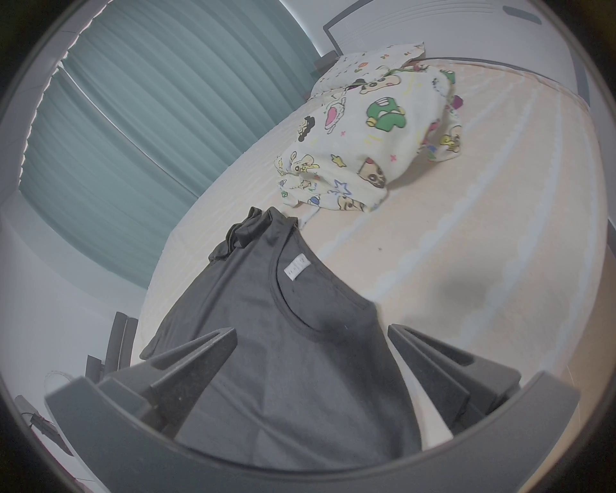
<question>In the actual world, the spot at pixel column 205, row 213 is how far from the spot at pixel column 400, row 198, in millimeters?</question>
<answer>About 751 millimeters, straight-line.</answer>
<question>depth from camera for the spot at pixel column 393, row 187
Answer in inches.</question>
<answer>Its depth is about 7.6 inches.</answer>
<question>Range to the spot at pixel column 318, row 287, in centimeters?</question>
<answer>About 17.7 centimeters from the camera.</answer>
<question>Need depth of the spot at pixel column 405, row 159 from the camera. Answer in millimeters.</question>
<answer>148 millimeters from the camera.</answer>
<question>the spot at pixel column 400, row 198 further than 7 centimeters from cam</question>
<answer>yes</answer>
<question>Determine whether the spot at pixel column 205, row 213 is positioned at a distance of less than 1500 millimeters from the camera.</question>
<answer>yes</answer>
